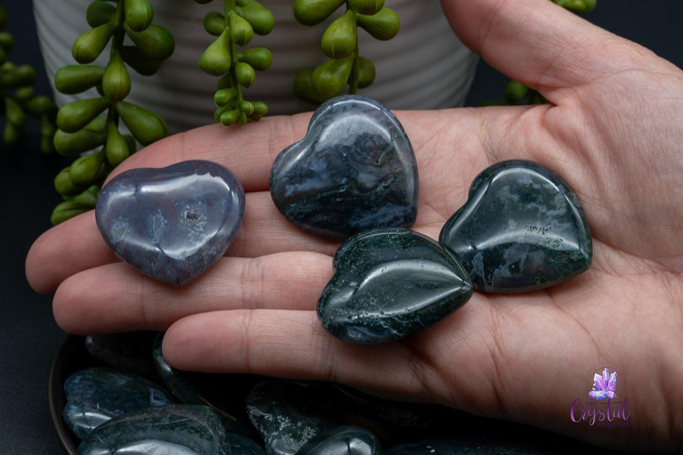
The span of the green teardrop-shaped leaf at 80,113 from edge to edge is 7 millimeters.
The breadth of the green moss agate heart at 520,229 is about 36 millimeters.
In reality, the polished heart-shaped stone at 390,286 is 35 millimeters wide.
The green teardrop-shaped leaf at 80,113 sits 274 millimeters from the camera.
